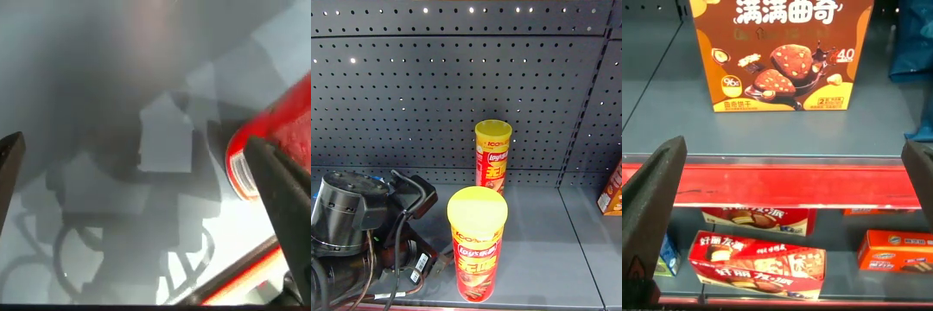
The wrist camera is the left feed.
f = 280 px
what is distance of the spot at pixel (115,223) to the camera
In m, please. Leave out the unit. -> 0.188
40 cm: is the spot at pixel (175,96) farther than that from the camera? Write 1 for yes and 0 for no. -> 0
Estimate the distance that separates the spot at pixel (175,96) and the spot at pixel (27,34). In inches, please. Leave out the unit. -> 5.0
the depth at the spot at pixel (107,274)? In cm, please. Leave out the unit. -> 18.1
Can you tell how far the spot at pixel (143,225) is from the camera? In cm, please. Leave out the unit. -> 18.8
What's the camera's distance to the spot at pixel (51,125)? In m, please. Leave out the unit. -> 0.199
